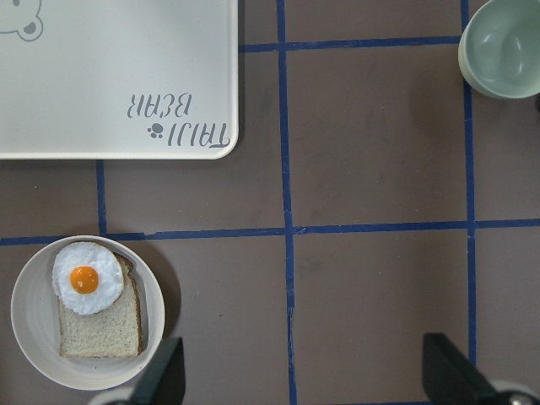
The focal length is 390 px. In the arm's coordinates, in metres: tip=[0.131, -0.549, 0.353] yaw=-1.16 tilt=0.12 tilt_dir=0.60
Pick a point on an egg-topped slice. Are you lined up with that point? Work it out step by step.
Egg-topped slice: at (87, 270)
Going straight down, the gripper lands at: (288, 252)
Error right in the image ≈ -0.254 m
Error up in the image ≈ -0.017 m
Image right, in the arm's axes = (cos(yaw), sin(yaw)) = (cos(-1.16), sin(-1.16)) = (0.399, -0.917)
Image up, in the arm's axes = (-sin(yaw), cos(yaw)) = (0.917, 0.399)
Move = error right × image right + error up × image up = -0.254 × (0.399, -0.917) + (-0.017) × (0.917, 0.399) = (-0.117, 0.226) m
Goal = tip + move = (0.131, -0.549) + (-0.117, 0.226) = (0.014, -0.323) m
Length of the move = √((-0.117)² + 0.226²) = 0.254 m
Lined up (within 0.02 m)? 0.254 ≥ 0.02, so no
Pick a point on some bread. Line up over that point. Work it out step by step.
Bread: at (110, 332)
Going straight down, the gripper lands at: (288, 252)
Error right in the image ≈ -0.233 m
Error up in the image ≈ -0.100 m
Image right, in the arm's axes = (cos(yaw), sin(yaw)) = (cos(-1.16), sin(-1.16)) = (0.399, -0.917)
Image up, in the arm's axes = (-sin(yaw), cos(yaw)) = (0.917, 0.399)
Move = error right × image right + error up × image up = -0.233 × (0.399, -0.917) + (-0.100) × (0.917, 0.399) = (-0.185, 0.174) m
Goal = tip + move = (0.131, -0.549) + (-0.185, 0.174) = (-0.054, -0.375) m
Length of the move = √((-0.185)² + 0.174²) = 0.254 m
Lined up before the move (within 0.02 m)? 0.254 ≥ 0.02, so no
